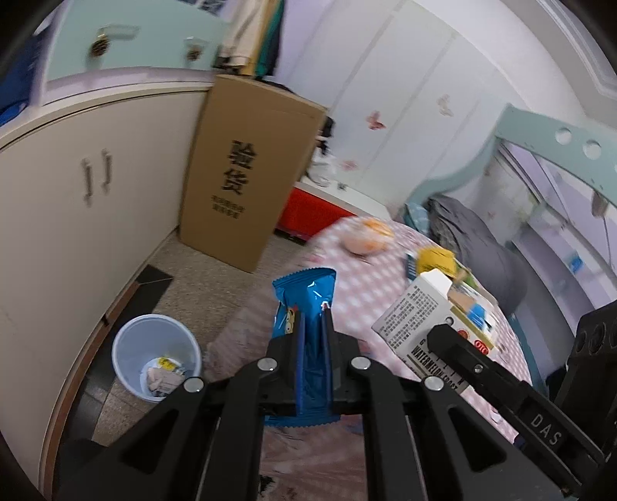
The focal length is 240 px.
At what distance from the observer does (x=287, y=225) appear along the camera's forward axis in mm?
1409

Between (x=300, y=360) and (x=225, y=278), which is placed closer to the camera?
(x=300, y=360)

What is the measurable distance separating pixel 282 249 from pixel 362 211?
52.4 centimetres

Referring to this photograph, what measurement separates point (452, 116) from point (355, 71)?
70.0cm

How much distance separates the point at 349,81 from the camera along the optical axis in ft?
3.731

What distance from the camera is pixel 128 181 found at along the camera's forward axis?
1.720 ft

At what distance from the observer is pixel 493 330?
314 millimetres

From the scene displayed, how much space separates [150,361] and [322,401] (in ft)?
2.594

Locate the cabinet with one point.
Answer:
(96, 185)

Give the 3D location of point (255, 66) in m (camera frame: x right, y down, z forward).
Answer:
(-0.244, -0.845, 0.773)

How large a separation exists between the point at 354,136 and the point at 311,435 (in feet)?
5.035

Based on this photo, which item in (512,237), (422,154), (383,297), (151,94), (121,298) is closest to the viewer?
(383,297)

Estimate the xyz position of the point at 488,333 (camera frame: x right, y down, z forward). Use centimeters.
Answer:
(30.3, 13.0, 30.5)

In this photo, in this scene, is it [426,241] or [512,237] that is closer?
[426,241]

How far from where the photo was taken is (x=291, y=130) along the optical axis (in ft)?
2.431

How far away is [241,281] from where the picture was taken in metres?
1.101

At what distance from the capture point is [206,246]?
1085mm

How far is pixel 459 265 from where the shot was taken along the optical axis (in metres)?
0.398
